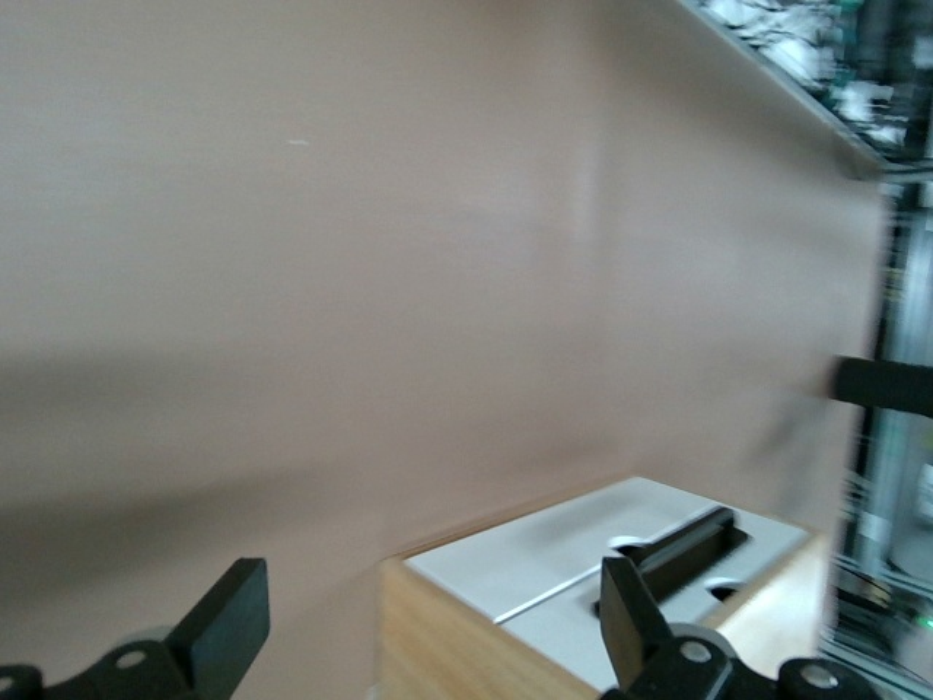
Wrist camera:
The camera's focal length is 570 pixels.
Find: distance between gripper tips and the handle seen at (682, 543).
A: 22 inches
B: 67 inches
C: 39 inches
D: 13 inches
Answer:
D
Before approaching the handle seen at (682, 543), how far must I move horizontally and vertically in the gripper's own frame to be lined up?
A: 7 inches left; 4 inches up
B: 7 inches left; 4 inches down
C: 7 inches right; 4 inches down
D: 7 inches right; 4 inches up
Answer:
C
